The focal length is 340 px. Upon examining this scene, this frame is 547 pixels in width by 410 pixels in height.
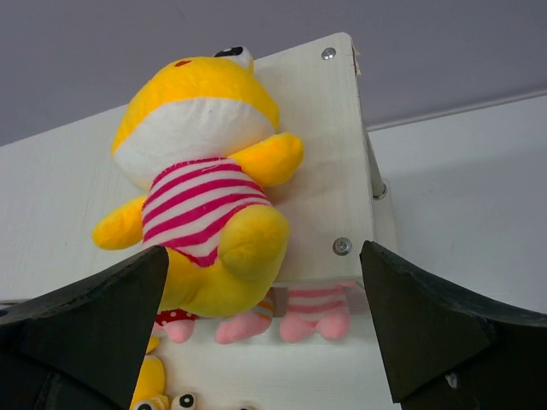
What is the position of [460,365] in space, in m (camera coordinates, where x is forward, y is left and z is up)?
(0.069, -0.038, -0.033)

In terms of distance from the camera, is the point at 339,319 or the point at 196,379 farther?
the point at 196,379

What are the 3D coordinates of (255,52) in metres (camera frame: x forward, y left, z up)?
(0.471, 0.028, 0.217)

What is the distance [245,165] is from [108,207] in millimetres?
177

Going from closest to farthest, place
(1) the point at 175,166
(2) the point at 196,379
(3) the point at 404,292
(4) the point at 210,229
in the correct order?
(3) the point at 404,292 < (4) the point at 210,229 < (1) the point at 175,166 < (2) the point at 196,379

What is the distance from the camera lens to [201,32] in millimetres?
443

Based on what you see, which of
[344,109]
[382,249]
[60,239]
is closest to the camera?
[382,249]

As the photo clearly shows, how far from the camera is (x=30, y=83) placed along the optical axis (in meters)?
0.538

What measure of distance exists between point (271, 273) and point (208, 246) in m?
0.035

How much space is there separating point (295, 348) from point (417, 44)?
19.10 inches

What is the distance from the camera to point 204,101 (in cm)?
19.6

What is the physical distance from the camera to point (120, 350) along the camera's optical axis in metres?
0.104

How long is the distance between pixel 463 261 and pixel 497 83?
0.285m

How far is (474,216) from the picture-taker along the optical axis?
50.6cm

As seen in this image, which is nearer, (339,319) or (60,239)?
(60,239)

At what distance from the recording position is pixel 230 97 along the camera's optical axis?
197mm

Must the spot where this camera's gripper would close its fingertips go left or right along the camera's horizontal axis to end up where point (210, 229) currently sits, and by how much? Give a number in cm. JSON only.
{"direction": "left", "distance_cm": 2.9}

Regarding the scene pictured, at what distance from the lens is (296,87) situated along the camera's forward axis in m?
0.271

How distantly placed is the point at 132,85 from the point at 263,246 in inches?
19.32

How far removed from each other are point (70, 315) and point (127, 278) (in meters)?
0.030

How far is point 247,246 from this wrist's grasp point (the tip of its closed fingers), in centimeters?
1.0

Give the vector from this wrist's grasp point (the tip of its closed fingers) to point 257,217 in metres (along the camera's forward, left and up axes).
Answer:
(0.009, 0.003, 0.015)

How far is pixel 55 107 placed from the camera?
592 millimetres

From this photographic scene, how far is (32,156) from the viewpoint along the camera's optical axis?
39.5cm

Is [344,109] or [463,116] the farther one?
[463,116]

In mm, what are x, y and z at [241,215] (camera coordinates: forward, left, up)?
(159, 16, -4)

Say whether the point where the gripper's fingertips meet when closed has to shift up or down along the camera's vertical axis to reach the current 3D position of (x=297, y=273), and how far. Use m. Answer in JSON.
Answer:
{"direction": "down", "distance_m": 0.023}
